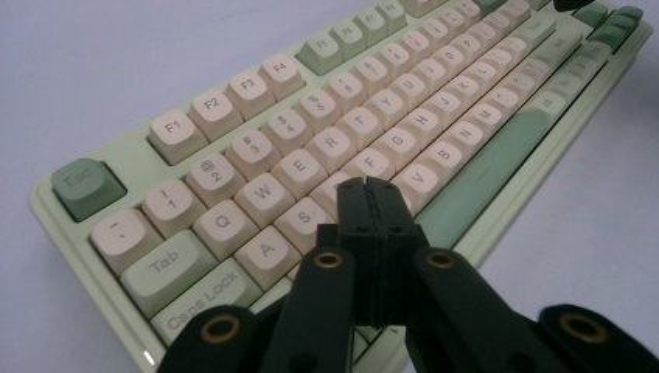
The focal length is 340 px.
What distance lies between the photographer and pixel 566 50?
20.4 centimetres

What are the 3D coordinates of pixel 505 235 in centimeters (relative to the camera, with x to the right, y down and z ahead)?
(8.6, 2.4, 16.4)

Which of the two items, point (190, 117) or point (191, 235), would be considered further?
point (190, 117)

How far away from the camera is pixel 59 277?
139 millimetres

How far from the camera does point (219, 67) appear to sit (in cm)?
21.6

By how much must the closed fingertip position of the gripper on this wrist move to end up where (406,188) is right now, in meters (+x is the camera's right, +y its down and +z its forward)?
(0.022, -0.007, 0.026)

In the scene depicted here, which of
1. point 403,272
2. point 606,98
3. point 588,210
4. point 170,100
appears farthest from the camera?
point 606,98

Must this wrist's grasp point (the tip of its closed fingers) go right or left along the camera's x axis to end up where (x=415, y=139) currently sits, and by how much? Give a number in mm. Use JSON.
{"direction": "right", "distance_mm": 30}

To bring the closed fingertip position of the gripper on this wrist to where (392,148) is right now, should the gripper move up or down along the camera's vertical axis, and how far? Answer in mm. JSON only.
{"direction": "up", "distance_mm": 24}

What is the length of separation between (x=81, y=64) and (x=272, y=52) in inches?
4.68

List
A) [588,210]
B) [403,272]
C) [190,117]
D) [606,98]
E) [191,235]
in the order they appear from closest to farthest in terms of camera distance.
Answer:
[403,272], [191,235], [190,117], [588,210], [606,98]

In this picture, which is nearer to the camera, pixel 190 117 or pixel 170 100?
pixel 190 117

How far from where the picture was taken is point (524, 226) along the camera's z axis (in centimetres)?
16.7

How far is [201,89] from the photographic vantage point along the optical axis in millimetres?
204

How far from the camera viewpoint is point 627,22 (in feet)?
0.745

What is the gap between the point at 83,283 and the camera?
11.3cm

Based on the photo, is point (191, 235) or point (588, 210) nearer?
point (191, 235)

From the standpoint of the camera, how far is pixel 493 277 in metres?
0.152

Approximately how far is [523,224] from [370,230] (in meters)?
0.127

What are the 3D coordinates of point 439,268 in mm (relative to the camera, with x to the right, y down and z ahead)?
(21, 16, 66)

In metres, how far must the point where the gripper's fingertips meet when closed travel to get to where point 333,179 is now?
0.029

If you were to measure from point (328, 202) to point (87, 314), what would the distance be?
0.105 metres

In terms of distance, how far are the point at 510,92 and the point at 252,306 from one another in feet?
0.541

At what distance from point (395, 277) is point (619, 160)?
0.200m

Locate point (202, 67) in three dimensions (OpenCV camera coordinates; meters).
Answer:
(-0.081, -0.076, 0.215)

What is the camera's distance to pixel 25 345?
12.5cm
